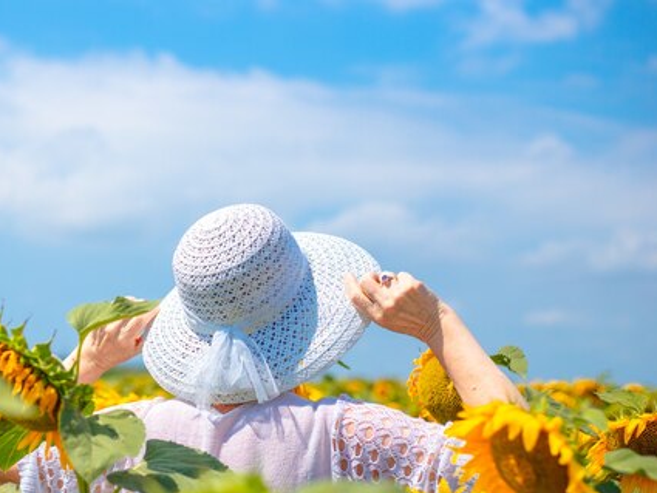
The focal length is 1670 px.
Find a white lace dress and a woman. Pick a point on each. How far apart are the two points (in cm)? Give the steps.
White lace dress: at (272, 455), depth ~ 236.8 cm
Woman: at (266, 353), depth ~ 244.1 cm
Offset in the image plane ~ 14.3 cm
Depth offset = 244.1 - 236.8 = 7.3 cm
Straight-line distance = sqrt(offset in the image plane**2 + depth offset**2) = sqrt(14.3**2 + 7.3**2) = 16.1 cm
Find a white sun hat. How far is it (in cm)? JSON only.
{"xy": [252, 309], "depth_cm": 245.2}
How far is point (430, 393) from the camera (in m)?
2.59
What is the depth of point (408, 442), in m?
2.35
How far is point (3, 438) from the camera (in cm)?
196.1
